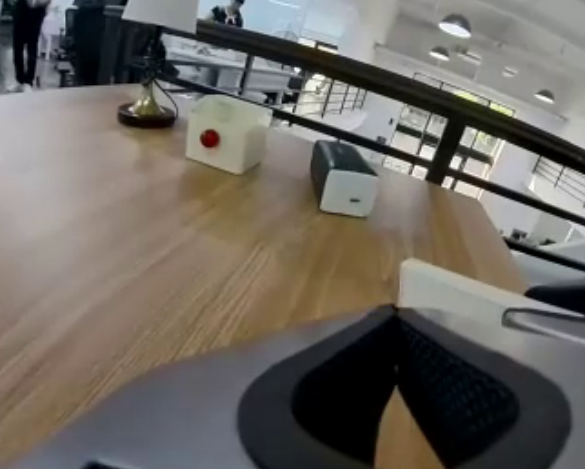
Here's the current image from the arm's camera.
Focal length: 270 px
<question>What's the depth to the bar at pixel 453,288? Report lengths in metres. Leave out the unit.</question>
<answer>0.201</answer>
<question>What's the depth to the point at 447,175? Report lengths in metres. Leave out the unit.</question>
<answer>0.744</answer>
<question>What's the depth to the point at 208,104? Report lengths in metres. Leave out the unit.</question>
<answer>0.460</answer>
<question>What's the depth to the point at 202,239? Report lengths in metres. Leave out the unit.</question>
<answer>0.326</answer>
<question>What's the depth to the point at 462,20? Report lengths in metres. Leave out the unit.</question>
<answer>2.333</answer>
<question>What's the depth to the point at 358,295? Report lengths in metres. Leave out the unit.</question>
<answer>0.295</answer>
